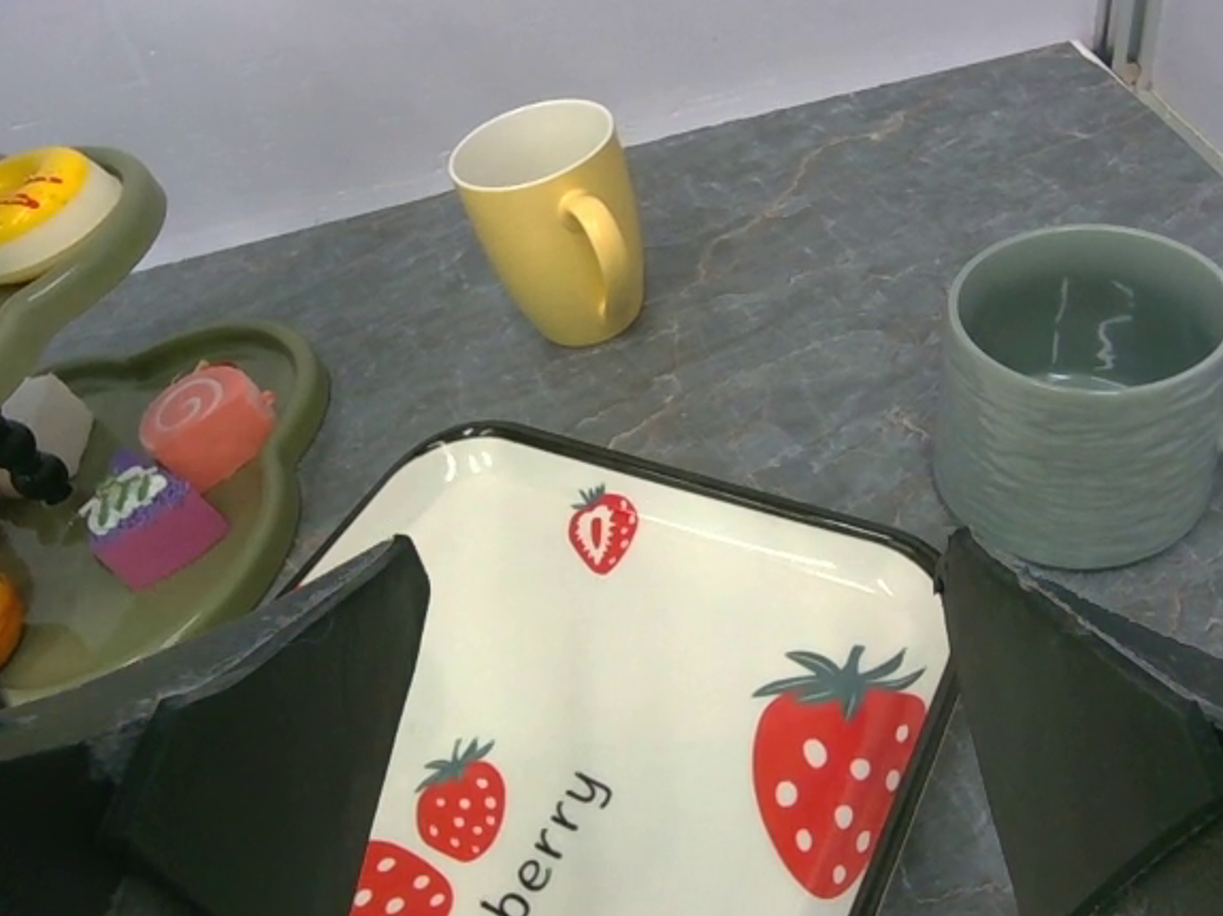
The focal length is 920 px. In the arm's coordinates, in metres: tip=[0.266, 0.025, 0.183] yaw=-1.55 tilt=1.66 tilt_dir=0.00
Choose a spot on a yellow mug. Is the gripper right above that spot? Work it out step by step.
Yellow mug: at (527, 194)
Going straight down, the gripper lands at: (803, 909)
Error right in the picture ≈ -0.086 m
Error up in the picture ≈ 0.268 m
Picture right, in the arm's axes = (cos(yaw), sin(yaw)) = (cos(-1.55), sin(-1.55)) = (0.021, -1.000)
Picture up, in the arm's axes = (-sin(yaw), cos(yaw)) = (1.000, 0.021)
Move = error right · picture right + error up · picture up = -0.086 · (0.021, -1.000) + 0.268 · (1.000, 0.021) = (0.266, 0.092) m
Target = tip + move = (0.266, 0.025) + (0.266, 0.092) = (0.532, 0.117) m
Length of the move = √(0.266² + 0.092²) = 0.281 m
Lined up (within 0.02 m)? 0.281 ≥ 0.02, so no
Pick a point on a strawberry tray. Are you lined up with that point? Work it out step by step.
Strawberry tray: at (678, 701)
Going straight down, the gripper lands at: (803, 909)
Error right in the picture ≈ -0.039 m
Error up in the picture ≈ 0.072 m
Picture right, in the arm's axes = (cos(yaw), sin(yaw)) = (cos(-1.55), sin(-1.55)) = (0.021, -1.000)
Picture up, in the arm's axes = (-sin(yaw), cos(yaw)) = (1.000, 0.021)
Move = error right · picture right + error up · picture up = -0.039 · (0.021, -1.000) + 0.072 · (1.000, 0.021) = (0.071, 0.041) m
Target = tip + move = (0.266, 0.025) + (0.071, 0.041) = (0.337, 0.066) m
Length of the move = √(0.071² + 0.041²) = 0.082 m
Lined up (within 0.02 m)? 0.082 ≥ 0.02, so no
